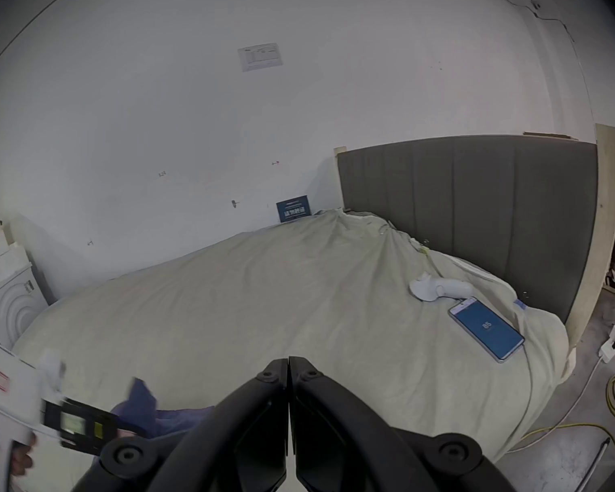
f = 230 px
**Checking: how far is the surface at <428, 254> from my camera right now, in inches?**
20.9 inches

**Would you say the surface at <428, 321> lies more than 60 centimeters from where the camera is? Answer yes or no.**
no

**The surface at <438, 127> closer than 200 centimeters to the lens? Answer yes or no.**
yes

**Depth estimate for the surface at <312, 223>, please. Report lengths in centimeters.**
105.4 centimeters

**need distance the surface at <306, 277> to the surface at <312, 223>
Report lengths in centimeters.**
49.4 centimeters

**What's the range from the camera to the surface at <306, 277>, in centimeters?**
59.7 centimeters

